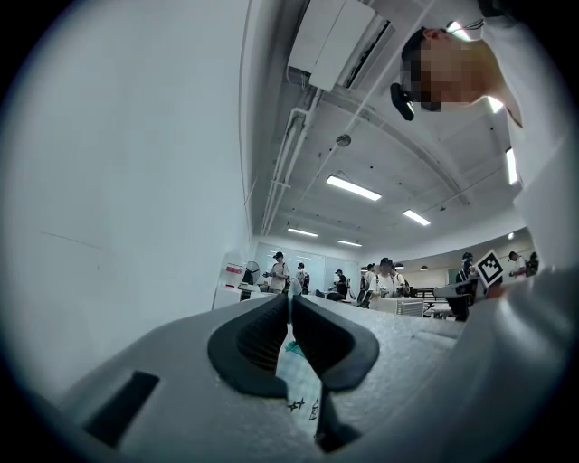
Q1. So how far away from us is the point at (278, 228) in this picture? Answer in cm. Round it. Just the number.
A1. 565

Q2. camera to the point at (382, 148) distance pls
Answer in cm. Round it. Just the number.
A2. 227

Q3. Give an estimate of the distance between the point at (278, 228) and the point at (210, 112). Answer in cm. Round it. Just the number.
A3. 518

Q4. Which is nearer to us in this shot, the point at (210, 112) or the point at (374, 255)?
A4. point at (210, 112)

